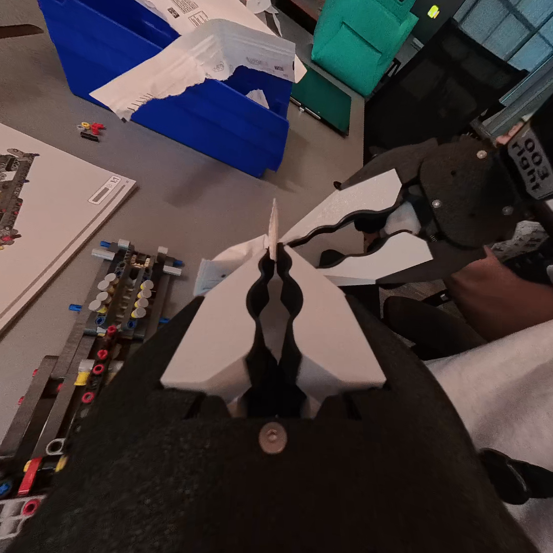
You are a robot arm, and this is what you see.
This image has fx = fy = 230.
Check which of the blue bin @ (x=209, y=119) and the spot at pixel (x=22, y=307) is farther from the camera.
The blue bin @ (x=209, y=119).
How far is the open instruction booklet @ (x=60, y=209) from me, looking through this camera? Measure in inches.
8.6 inches.
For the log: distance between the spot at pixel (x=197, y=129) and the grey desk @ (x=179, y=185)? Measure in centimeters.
9.0 centimeters.
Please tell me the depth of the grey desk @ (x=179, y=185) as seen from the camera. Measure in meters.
0.302 meters.
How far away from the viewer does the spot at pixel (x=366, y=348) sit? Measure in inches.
2.9 inches.
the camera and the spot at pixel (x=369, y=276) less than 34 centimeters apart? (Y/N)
Y.
